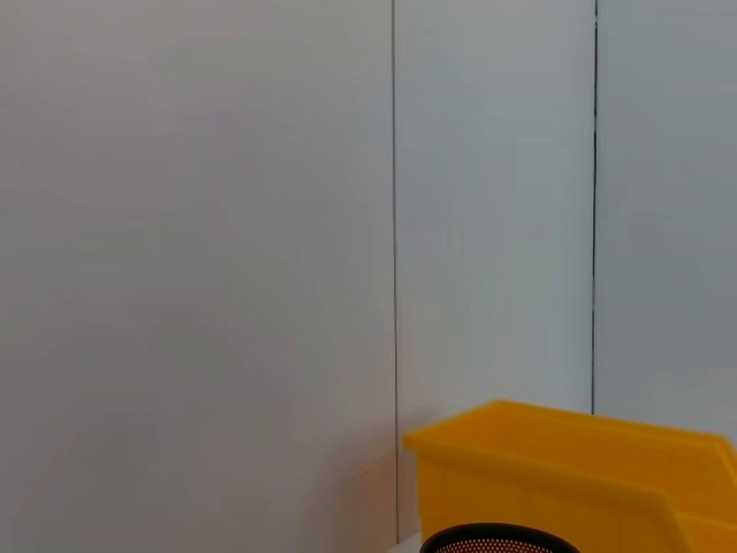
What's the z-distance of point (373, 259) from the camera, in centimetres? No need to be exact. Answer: 57 cm.
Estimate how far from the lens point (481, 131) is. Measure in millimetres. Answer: 688 mm.
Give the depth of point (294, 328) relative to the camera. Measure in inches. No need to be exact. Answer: 20 in.
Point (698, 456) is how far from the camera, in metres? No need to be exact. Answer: 0.50 m.
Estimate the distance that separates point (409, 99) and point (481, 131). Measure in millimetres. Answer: 116 mm.
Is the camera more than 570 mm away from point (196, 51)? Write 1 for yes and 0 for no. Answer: 0
